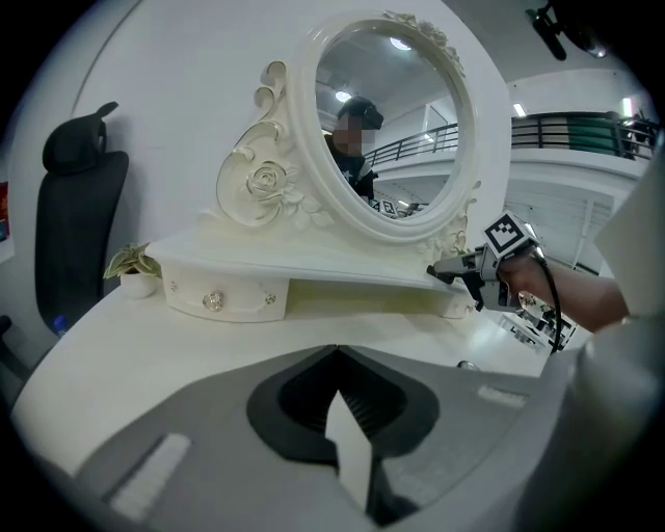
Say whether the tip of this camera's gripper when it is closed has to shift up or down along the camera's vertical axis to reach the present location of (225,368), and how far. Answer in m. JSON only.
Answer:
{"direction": "down", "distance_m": 0.046}

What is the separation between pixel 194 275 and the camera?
0.14 metres

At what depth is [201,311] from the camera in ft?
0.52

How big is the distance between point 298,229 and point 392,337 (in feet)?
0.82

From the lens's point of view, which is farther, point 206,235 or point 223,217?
point 223,217

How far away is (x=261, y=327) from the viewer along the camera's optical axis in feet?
0.62

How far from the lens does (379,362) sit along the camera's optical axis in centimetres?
7.9

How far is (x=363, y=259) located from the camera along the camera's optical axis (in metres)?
0.33

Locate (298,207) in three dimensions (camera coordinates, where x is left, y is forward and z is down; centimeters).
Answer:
(6.2, 26.3, -10.8)

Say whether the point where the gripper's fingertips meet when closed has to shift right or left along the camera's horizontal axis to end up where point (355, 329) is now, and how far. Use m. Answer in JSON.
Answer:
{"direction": "right", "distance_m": 0.027}

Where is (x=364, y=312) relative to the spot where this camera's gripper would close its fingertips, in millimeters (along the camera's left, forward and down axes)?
(-50, 187, 32)

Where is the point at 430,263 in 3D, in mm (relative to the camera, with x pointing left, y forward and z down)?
(-275, 407, -14)

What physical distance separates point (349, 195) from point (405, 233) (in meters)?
0.16

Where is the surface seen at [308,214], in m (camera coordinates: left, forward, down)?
(0.047, 0.273, -0.098)

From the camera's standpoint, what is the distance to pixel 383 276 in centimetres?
23.6

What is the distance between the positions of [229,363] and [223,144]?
310 millimetres

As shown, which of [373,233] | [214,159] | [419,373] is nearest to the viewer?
[419,373]

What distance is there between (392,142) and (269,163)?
530.8 cm

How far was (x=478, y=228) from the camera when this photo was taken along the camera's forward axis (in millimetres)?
429

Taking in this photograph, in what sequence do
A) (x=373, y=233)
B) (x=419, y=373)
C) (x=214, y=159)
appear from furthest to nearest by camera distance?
(x=373, y=233)
(x=214, y=159)
(x=419, y=373)

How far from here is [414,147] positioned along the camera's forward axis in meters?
3.27

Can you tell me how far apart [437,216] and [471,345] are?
0.32 meters

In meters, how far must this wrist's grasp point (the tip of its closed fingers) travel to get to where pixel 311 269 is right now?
0.10

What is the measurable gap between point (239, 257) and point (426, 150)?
15.577 feet

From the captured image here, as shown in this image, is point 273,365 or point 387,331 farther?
point 387,331

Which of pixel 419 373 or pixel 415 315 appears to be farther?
pixel 415 315

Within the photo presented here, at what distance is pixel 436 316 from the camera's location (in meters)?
0.35
